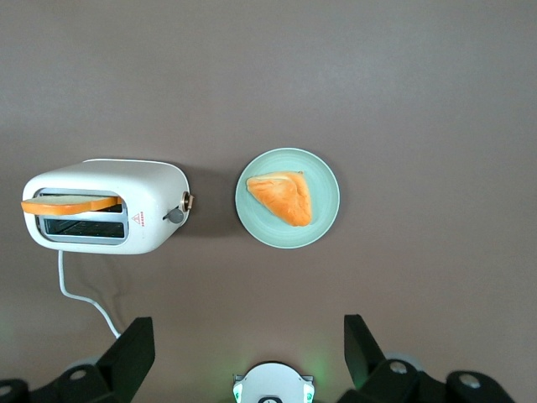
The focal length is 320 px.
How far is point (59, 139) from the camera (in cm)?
63.2
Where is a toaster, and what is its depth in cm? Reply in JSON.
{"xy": [148, 192], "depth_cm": 49.0}
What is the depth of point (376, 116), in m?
0.597
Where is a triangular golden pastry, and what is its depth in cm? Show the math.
Pixel: (282, 192)
Endpoints: (259, 202), (310, 196)
Apparent span = sqrt((310 - 259)^2 + (202 - 196)^2) = 51 px
Actual span ≈ 9.5 cm
Distance from the camera = focal length * actual span / apparent span = 320 * 9.5 / 51 = 59.6 cm
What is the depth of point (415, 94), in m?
0.585
